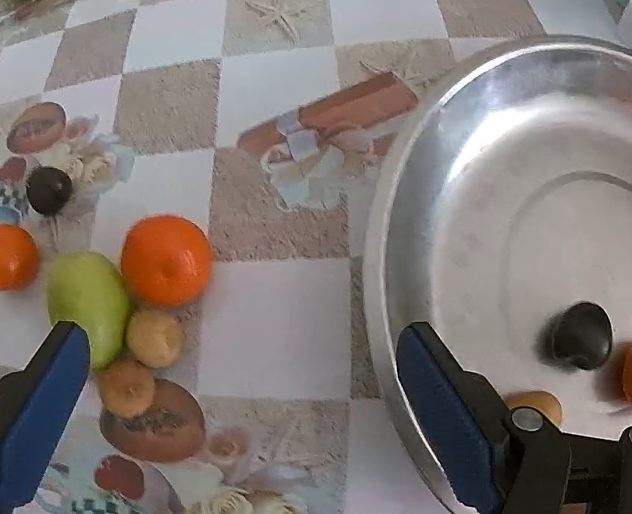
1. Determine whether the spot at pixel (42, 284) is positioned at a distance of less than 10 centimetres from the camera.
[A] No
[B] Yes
A
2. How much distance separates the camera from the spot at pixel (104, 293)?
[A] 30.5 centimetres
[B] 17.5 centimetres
B
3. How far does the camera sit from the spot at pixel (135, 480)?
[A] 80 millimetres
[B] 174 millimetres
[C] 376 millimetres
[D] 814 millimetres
B
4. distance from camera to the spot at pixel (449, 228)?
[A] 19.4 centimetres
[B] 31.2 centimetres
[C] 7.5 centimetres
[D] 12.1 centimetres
A
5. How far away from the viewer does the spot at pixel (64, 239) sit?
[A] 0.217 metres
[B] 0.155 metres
A
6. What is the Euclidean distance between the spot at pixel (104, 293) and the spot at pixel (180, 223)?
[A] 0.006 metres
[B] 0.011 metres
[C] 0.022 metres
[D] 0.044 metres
D
